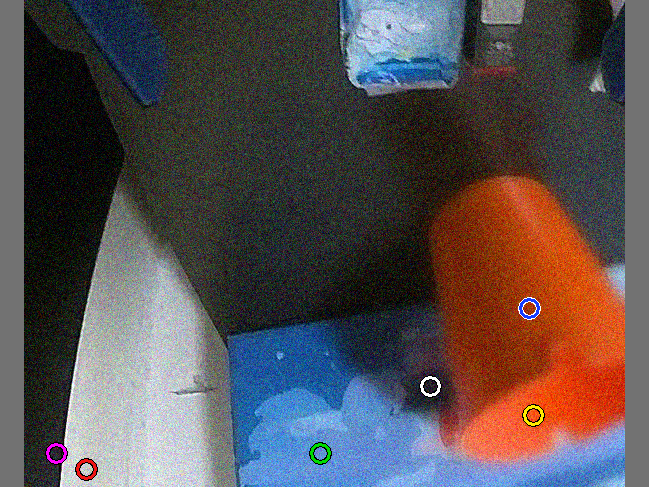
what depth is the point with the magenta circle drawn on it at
About 296 mm
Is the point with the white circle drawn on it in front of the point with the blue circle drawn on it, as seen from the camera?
No
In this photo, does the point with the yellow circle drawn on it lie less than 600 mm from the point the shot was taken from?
Yes
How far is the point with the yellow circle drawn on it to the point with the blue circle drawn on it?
About 105 mm
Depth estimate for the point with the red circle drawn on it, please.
About 323 mm
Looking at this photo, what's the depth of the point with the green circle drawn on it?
About 345 mm
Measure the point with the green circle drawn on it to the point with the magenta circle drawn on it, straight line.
About 178 mm
